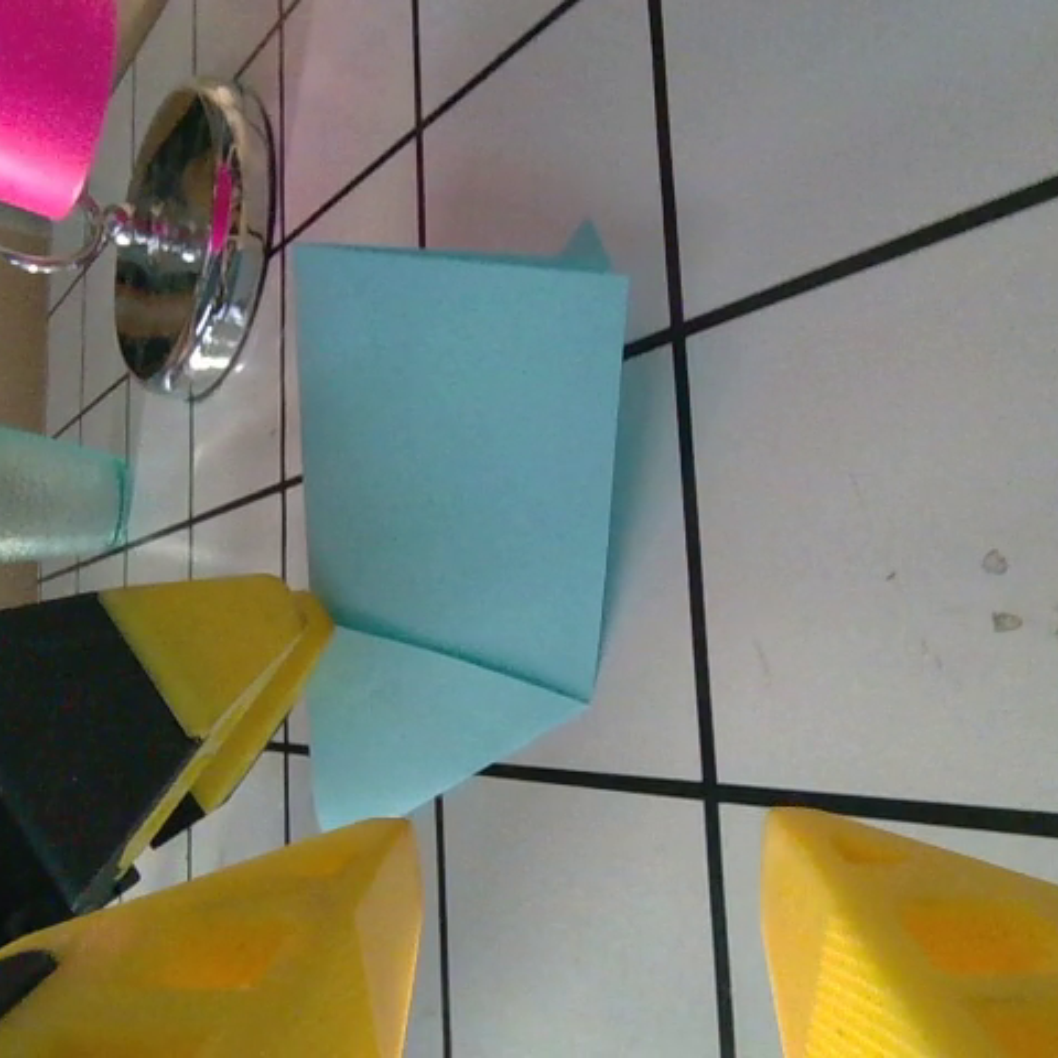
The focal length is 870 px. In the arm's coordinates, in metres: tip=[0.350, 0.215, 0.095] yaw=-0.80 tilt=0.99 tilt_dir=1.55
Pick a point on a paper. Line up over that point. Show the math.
Paper: at (461, 373)
Going straight down, the gripper lands at: (937, 790)
Gap right in the picture ~ -0.086 m
Gap up in the picture ~ 0.091 m
Picture right, in the arm's axes = (cos(yaw), sin(yaw)) = (cos(-0.80), sin(-0.80)) = (0.697, -0.717)
Picture up, in the arm's axes = (-sin(yaw), cos(yaw)) = (0.717, 0.697)
Move = gap right * picture right + gap up * picture up = -0.086 * (0.697, -0.717) + 0.091 * (0.717, 0.697) = (0.005, 0.125) m
New position = tip + move = (0.350, 0.215) + (0.005, 0.125) = (0.355, 0.340) m
Length of the move = sqrt(0.005**2 + 0.125**2) = 0.125 m
Already lined up (within 0.02 m)? 0.125 >= 0.02, so no
